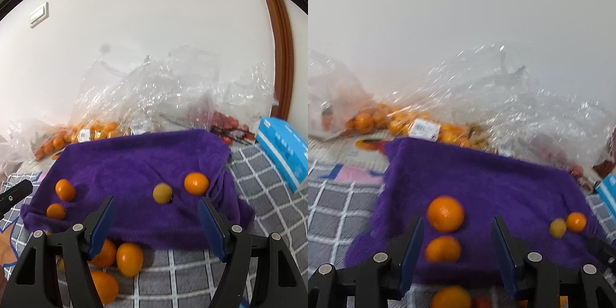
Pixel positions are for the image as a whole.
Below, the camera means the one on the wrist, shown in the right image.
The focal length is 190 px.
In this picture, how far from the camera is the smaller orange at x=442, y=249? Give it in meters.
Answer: 0.159 m
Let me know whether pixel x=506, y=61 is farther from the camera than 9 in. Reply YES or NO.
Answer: YES
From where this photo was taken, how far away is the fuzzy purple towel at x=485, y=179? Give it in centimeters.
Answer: 31.0 cm
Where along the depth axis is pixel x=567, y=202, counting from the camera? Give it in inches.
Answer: 12.3 in
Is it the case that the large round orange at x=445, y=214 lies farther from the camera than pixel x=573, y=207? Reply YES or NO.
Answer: NO
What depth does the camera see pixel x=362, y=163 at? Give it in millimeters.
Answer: 263 mm
